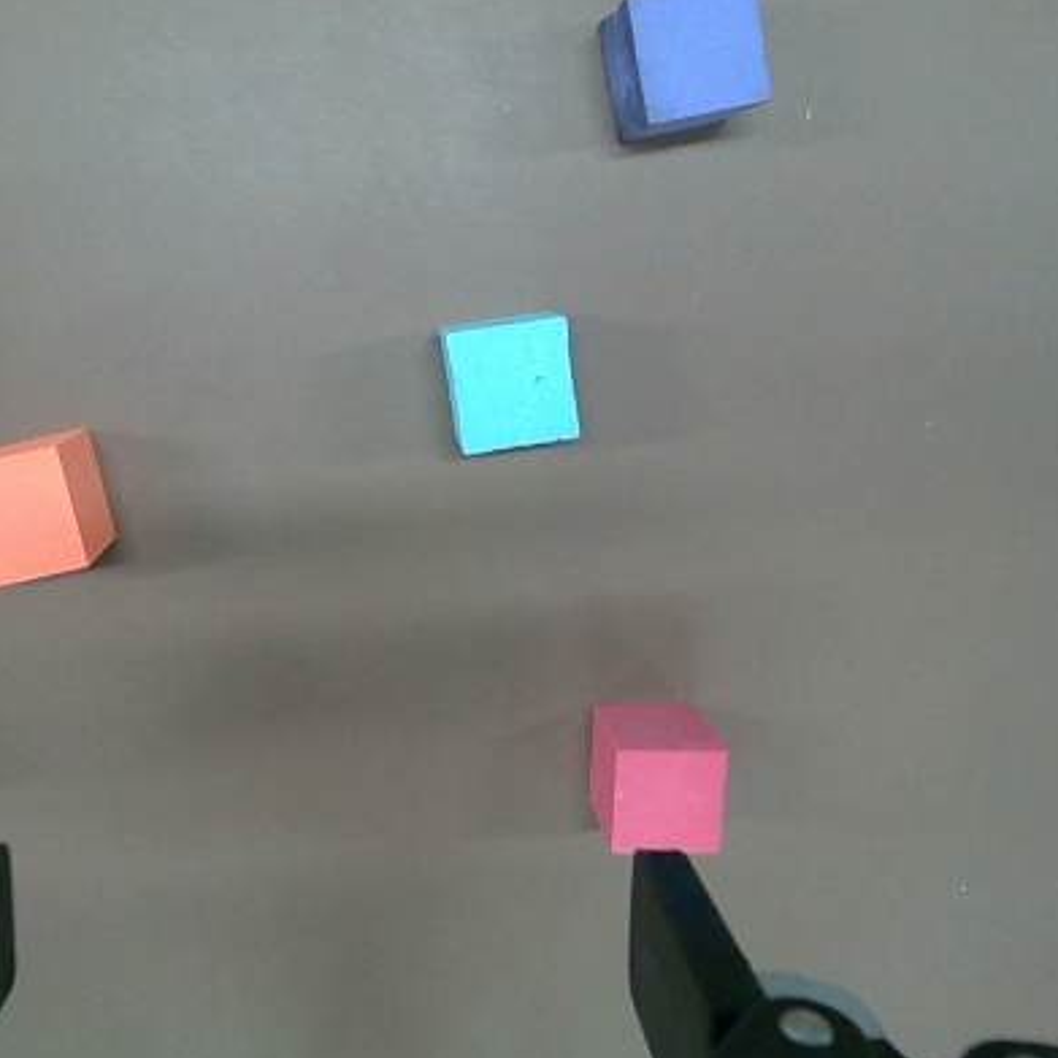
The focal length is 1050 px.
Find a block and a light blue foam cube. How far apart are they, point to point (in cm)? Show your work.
Block: pixel (25, 504), depth ≈ 50.9 cm
Light blue foam cube: pixel (507, 369), depth ≈ 50.0 cm
Difference across the image ≈ 24.2 cm
Depth difference = 50.9 - 50.0 = 0.9 cm
Straight-line distance = sqrt(difference across the image^2 + depth difference^2) = sqrt(24.2^2 + 0.9^2) = 24.2 cm
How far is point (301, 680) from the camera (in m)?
0.59
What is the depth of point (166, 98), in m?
0.53
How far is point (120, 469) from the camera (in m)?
0.57
